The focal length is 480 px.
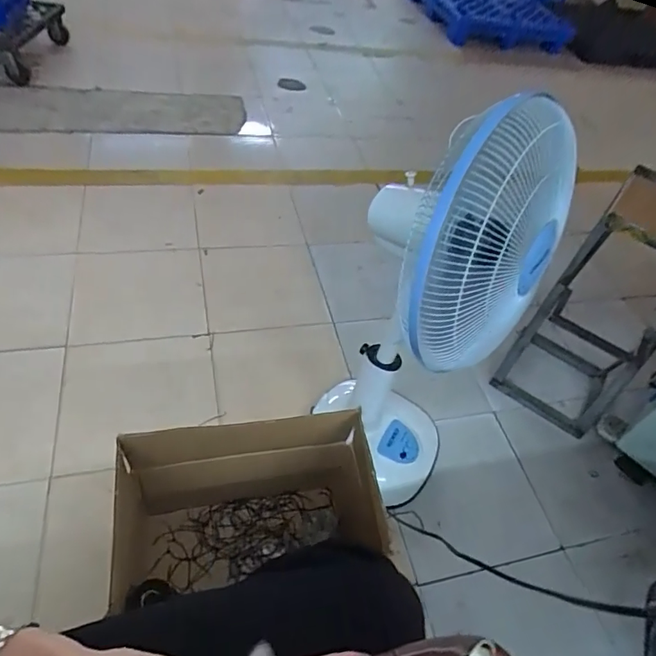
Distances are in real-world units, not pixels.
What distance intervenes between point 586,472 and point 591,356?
36.1 cm

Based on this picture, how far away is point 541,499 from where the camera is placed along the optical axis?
52.01 inches

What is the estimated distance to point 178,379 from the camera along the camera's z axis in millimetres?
1503

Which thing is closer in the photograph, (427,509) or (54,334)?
(427,509)

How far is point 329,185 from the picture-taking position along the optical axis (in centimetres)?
204.9

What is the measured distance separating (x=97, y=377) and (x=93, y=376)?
13mm

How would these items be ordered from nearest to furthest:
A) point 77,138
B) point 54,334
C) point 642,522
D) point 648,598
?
point 648,598 < point 642,522 < point 54,334 < point 77,138

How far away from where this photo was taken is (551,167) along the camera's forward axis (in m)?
0.64

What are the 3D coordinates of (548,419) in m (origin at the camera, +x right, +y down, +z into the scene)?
(0.668, 0.277, 1.468)

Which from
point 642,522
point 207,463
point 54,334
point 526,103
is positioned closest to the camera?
point 526,103

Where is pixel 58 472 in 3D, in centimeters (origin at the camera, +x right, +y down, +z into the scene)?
(-65.6, 35.1, 118.2)

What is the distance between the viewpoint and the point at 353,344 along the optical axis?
1.48 metres

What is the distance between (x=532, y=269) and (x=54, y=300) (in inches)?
57.28

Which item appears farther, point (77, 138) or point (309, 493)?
point (77, 138)

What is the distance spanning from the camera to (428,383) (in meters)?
1.44

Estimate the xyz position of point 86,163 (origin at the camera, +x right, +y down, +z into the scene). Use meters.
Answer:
(-1.112, -0.760, 2.237)

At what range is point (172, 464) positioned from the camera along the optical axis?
0.97 meters

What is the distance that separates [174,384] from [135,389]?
0.405 feet

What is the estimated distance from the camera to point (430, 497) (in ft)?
4.12

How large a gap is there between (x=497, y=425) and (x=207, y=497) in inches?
33.37

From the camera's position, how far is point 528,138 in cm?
60.5

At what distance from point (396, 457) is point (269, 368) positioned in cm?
47.9

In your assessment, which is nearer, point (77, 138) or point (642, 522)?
point (642, 522)
